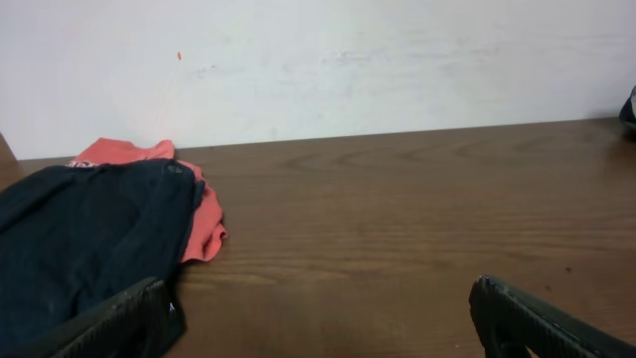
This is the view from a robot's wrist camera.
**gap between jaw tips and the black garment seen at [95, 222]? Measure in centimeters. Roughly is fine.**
~32 cm.

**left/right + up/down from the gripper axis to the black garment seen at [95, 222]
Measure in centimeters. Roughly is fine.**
Left 23 cm, down 11 cm.

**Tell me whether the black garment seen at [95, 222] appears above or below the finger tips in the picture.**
Above.

